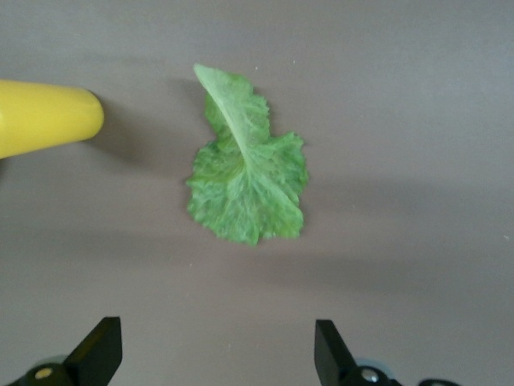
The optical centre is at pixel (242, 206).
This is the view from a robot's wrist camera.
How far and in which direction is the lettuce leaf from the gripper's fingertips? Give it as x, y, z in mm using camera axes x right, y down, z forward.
(17, -85, 137)

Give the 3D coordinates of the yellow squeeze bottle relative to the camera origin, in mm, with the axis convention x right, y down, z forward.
(-132, -52, 191)

